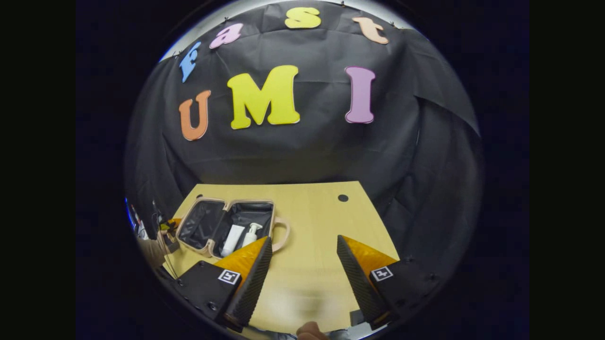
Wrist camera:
real distance the white pump bottle at (251, 234) to the white tube at (232, 238) = 0.081 metres
the white tube at (232, 238) depth from viewpoint = 0.511 metres
front-most of the spot at (357, 158), the white pump bottle at (251, 234) = the white pump bottle at (251, 234)
direct distance the spot at (357, 158)–the spot at (406, 249) = 0.901 metres
greater camera distance (the spot at (358, 198), the spot at (328, 276)) = the spot at (358, 198)
Euclidean distance the spot at (327, 268) to the spot at (328, 276) = 0.032 metres
the spot at (218, 133) / the spot at (358, 198) distance = 0.827 metres
the spot at (326, 190) or the spot at (327, 268) in front = the spot at (327, 268)
